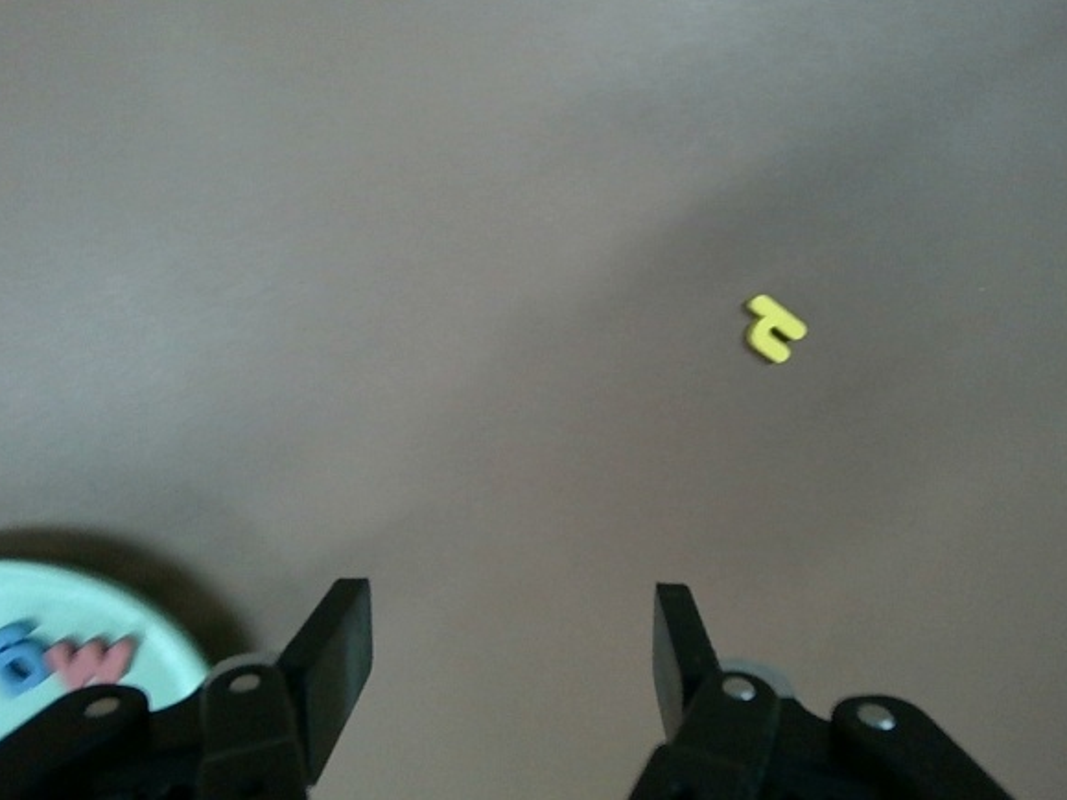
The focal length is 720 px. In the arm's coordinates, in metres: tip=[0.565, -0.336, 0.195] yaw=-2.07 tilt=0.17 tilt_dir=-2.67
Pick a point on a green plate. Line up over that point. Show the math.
Green plate: pixel (58, 605)
Where the gripper would land: (480, 418)
Gap right in the image ≈ -0.207 m
Gap up in the image ≈ -0.080 m
Image right, in the arm's axes = (cos(yaw), sin(yaw)) = (cos(-2.07), sin(-2.07)) = (-0.479, -0.878)
Image up, in the arm's axes = (-sin(yaw), cos(yaw)) = (0.878, -0.479)
Move = gap right × image right + gap up × image up = -0.207 × (-0.479, -0.878) + (-0.080) × (0.878, -0.479) = (0.029, 0.220) m
Target = tip + move = (0.565, -0.336) + (0.029, 0.220) = (0.594, -0.116) m
Length of the move = √(0.029² + 0.220²) = 0.222 m
Already lined up (within 0.02 m)? 0.222 ≥ 0.02, so no
